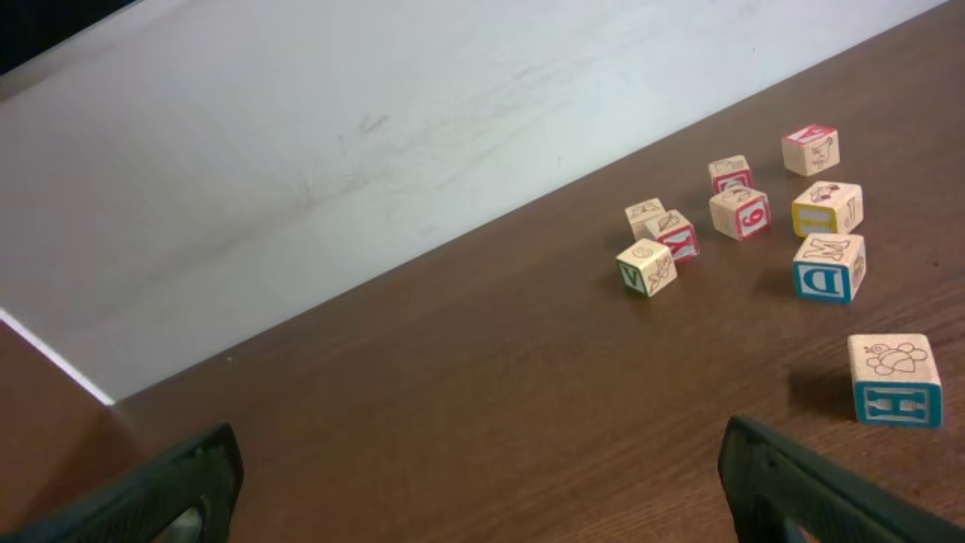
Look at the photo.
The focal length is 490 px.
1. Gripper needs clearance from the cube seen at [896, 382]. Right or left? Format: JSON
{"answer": "left"}
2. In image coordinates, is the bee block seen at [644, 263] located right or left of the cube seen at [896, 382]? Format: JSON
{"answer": "left"}
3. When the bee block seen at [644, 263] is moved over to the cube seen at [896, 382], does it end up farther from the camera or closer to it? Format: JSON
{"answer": "closer"}
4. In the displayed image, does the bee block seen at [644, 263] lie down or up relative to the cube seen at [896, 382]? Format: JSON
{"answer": "up"}
